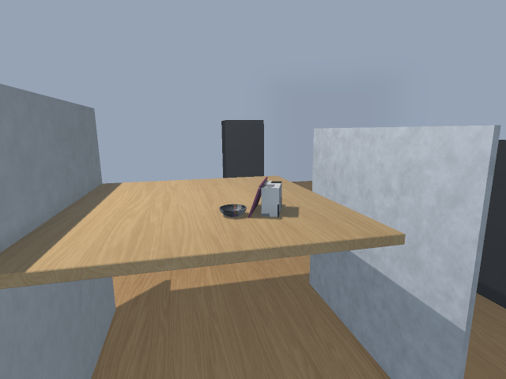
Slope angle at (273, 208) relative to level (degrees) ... 90°
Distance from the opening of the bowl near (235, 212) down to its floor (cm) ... 2.3 cm
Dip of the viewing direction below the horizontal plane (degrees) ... 11°
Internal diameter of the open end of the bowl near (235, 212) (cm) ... 8.1 cm
